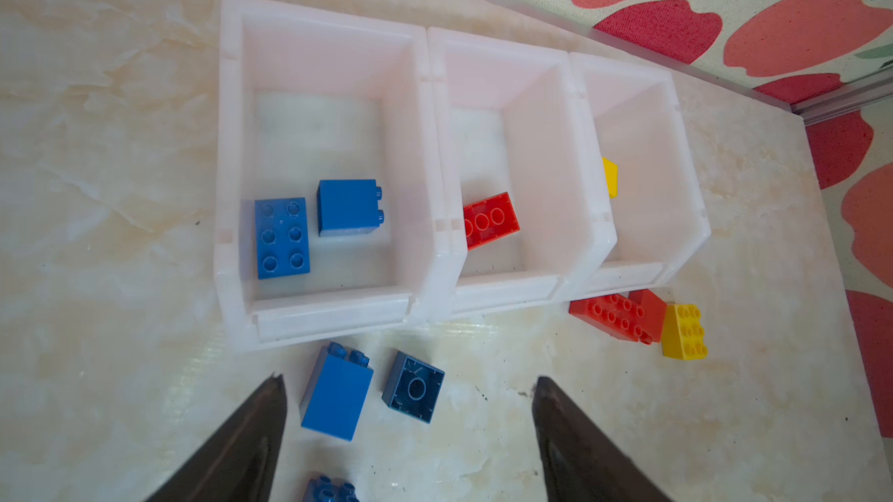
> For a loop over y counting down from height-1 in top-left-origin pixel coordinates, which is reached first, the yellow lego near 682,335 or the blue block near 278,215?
The yellow lego.
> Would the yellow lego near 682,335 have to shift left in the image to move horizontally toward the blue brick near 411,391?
Yes.
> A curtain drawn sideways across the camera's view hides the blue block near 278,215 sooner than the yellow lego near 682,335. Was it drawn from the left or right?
Left.
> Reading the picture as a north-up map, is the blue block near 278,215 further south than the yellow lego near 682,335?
No.
